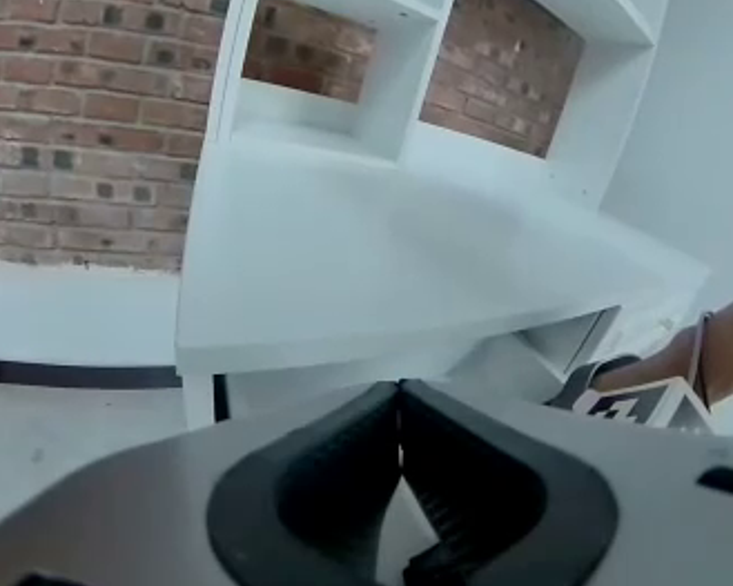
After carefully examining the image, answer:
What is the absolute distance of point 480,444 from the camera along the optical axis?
3.06 inches

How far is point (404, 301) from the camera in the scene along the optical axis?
0.636 ft

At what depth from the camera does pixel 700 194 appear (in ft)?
1.925

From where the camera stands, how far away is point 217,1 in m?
0.450

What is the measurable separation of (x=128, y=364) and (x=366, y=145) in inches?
34.25

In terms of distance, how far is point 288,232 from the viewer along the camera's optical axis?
0.739 feet

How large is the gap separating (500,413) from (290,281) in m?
0.126

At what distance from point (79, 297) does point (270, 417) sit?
89.6cm

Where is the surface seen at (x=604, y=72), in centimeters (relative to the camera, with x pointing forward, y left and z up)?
(69.3, -70.1, 60.6)

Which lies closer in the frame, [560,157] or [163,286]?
[163,286]

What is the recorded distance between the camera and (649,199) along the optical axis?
695 mm

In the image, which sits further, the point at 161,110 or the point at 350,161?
the point at 161,110

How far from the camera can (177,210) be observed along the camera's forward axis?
2.235ft

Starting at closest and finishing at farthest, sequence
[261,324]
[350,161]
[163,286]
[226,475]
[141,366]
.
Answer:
[226,475] < [261,324] < [350,161] < [163,286] < [141,366]

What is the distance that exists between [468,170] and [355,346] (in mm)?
733

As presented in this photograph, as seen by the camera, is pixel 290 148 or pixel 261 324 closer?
pixel 261 324

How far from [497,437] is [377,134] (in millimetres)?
558

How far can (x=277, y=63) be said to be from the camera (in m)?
0.571

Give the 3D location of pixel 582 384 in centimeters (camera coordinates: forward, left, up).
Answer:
(21.4, -14.9, -7.1)

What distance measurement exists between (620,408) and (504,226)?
0.276 m

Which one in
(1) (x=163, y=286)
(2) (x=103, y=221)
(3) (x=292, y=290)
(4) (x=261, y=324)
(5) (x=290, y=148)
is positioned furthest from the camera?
(1) (x=163, y=286)

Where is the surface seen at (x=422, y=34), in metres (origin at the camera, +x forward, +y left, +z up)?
(0.405, -0.083, 0.389)

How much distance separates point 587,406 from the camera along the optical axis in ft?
0.623
